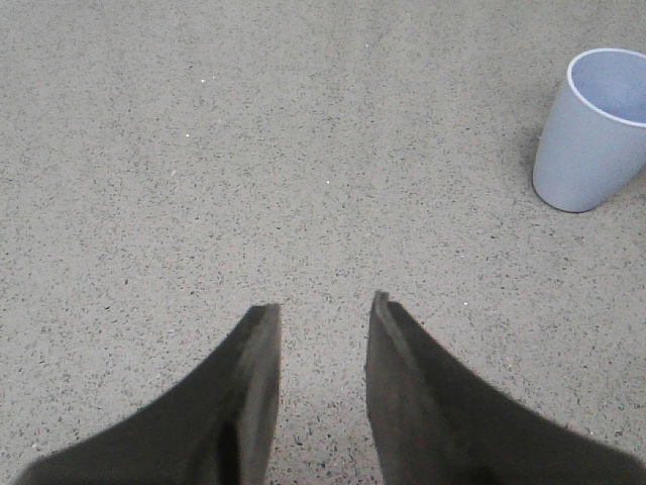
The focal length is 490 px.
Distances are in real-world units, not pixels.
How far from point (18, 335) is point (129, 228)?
101 mm

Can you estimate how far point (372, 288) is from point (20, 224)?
272 mm

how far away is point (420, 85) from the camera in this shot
484 mm

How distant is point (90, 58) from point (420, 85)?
332 mm

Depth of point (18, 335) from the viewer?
329 mm

